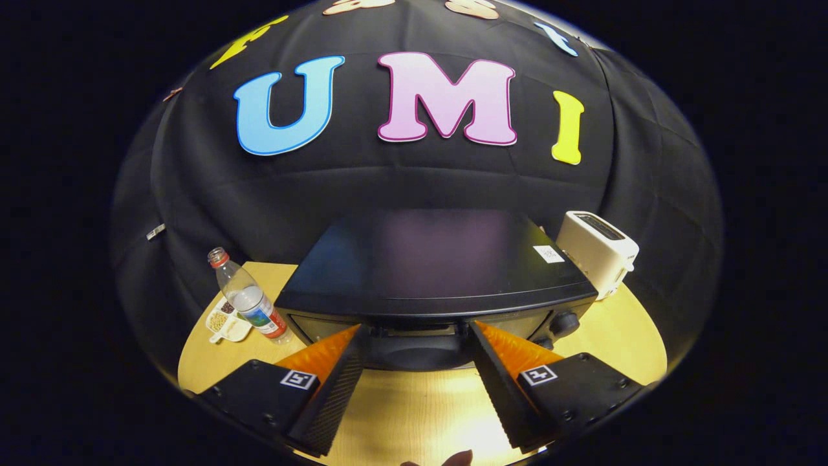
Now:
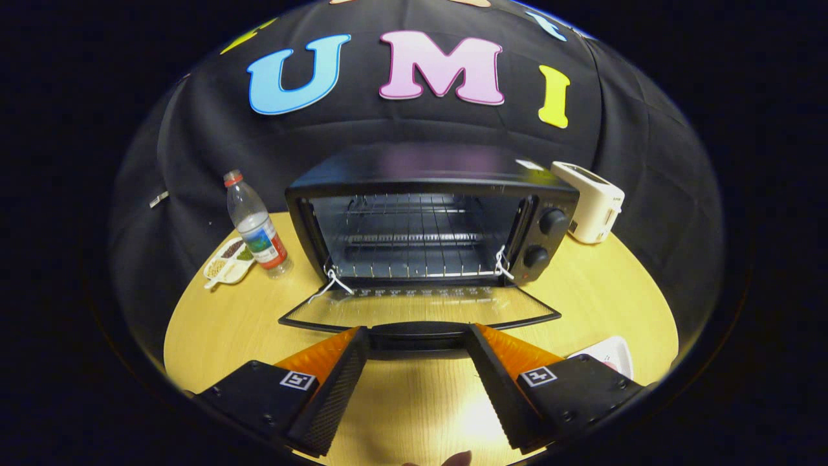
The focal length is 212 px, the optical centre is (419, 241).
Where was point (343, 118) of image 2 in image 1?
[340, 164]
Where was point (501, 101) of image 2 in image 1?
[513, 140]
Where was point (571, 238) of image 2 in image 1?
hidden
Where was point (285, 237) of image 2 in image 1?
hidden
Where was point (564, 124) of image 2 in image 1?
[577, 160]
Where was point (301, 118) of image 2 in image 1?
[293, 161]
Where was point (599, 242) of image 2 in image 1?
[607, 297]
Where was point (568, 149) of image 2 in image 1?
[579, 188]
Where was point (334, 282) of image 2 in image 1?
hidden
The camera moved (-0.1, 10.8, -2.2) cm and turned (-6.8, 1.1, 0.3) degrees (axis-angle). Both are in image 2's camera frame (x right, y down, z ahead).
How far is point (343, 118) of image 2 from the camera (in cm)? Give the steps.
Same point in image 1: (340, 164)
Lens distortion: too large to triangulate
Estimated depth ≈ 44.0 cm
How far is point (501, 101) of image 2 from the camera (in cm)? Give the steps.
Same point in image 1: (513, 140)
Lens distortion: too large to triangulate
Estimated depth ≈ 45.5 cm
